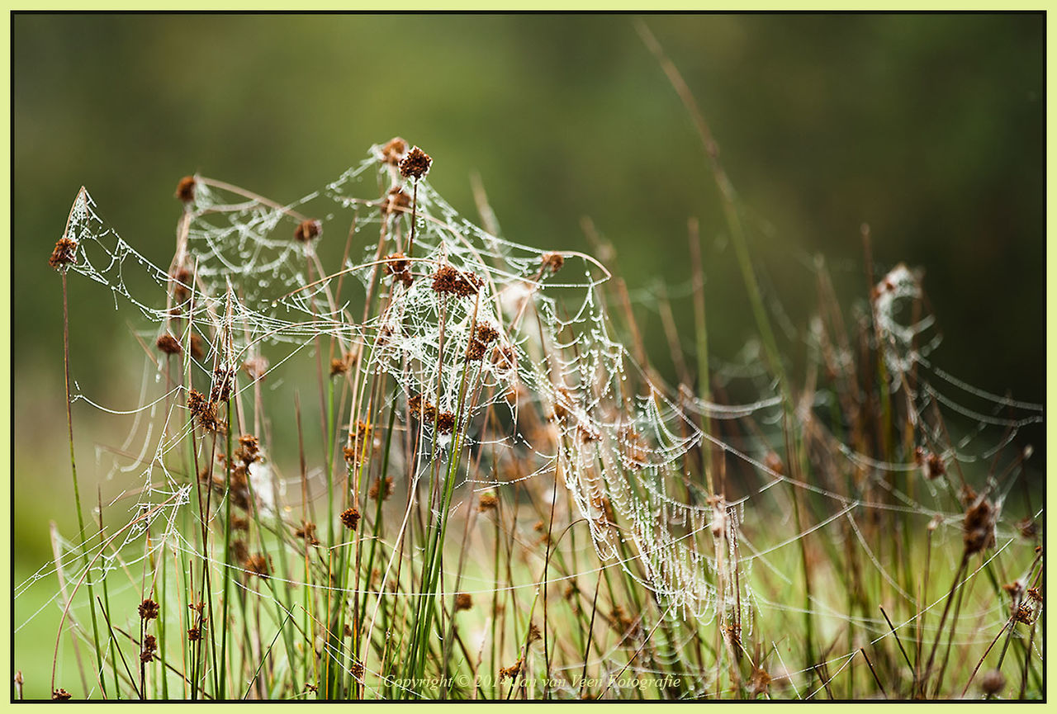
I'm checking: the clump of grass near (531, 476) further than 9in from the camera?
yep
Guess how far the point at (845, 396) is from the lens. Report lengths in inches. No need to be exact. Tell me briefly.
27in or so.
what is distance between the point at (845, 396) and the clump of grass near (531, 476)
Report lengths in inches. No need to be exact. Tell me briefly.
Close to 10in.
